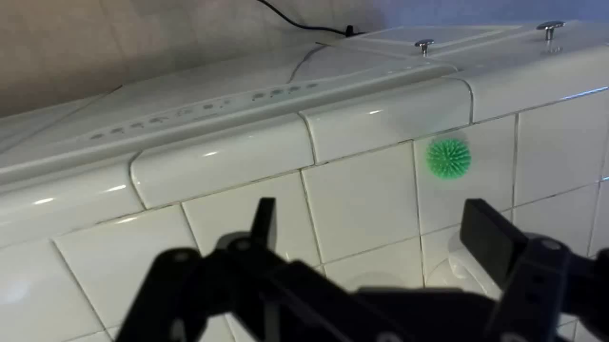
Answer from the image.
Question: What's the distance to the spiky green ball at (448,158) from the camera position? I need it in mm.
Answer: 316 mm.

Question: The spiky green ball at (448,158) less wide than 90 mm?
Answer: Yes.

